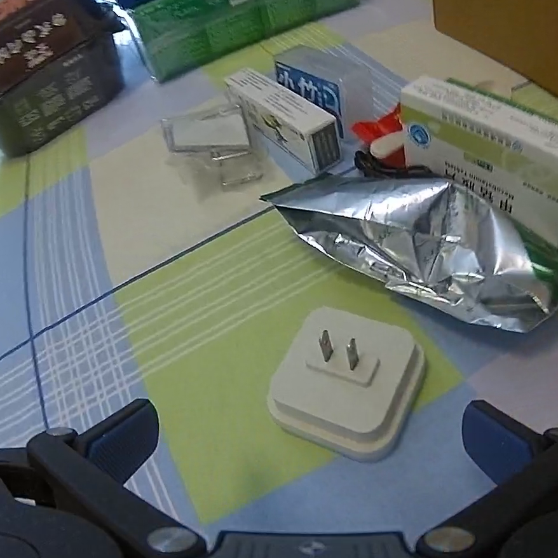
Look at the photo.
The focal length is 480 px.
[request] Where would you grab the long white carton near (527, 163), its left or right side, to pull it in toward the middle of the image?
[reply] left
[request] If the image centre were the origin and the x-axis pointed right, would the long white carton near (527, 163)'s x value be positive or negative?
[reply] positive
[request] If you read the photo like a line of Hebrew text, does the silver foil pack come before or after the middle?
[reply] before
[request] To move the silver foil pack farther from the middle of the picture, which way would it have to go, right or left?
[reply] right
